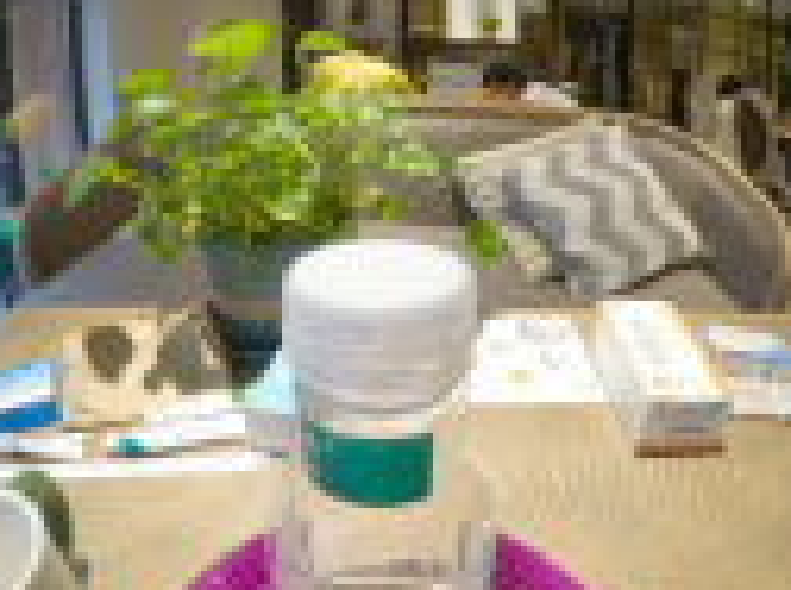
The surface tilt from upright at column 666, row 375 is 89 degrees.
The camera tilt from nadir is 65 degrees.
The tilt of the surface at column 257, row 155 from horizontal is 60 degrees.
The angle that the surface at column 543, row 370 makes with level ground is 1 degree.
